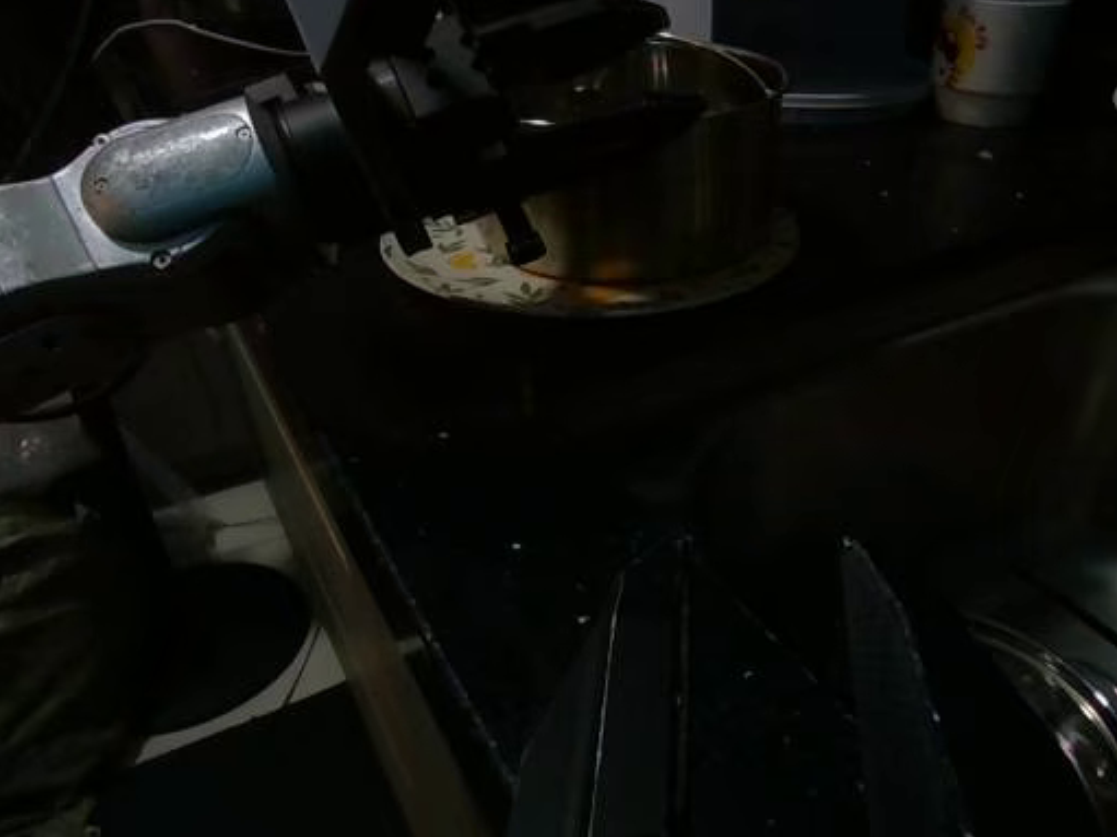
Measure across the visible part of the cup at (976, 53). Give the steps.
Actual size: about 8.0 cm
Opposite edges: (934, 46), (1048, 65)
Size in pixels = sqrt((1048 - 934)^2 + (65 - 46)^2) = 116 px
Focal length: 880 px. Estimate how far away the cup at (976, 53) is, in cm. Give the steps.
Distance = focal length * actual size / size in pixels = 880 * 8.0 / 116 = 60.7 cm
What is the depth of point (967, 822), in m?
0.066
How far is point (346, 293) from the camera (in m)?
0.369
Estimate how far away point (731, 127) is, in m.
0.347
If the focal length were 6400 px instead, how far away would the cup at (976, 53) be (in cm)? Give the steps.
Distance = focal length * actual size / size in pixels = 6400 * 8.0 / 116 = 441.4 cm
